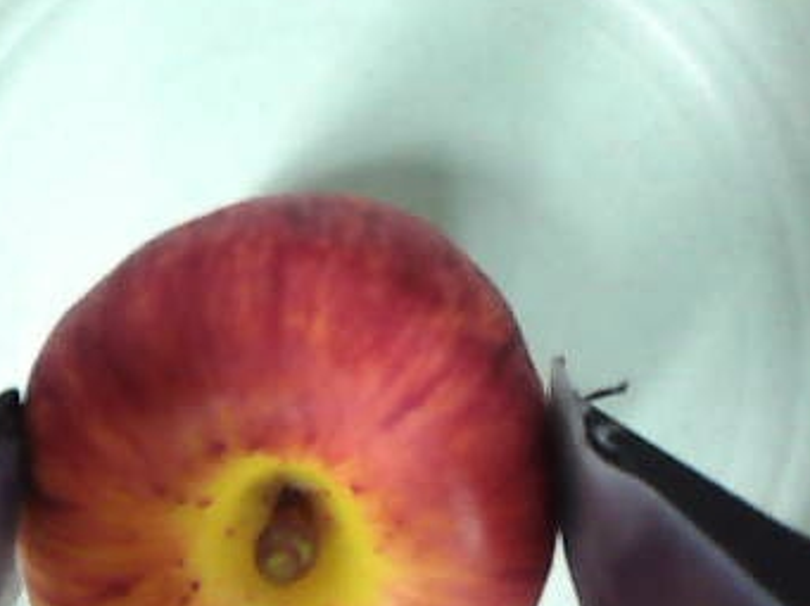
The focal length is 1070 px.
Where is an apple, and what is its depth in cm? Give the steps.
Location: (283, 466)
Endpoints: (29, 511), (541, 436)
Size in pixels = sqrt((541 - 29)**2 + (511 - 436)**2) = 517 px
Actual size ~ 5.8 cm
Depth = focal length * actual size / size in pixels = 1070 * 5.8 / 517 = 12.0 cm
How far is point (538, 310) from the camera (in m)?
0.185
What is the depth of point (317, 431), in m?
0.113
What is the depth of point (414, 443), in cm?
11.3
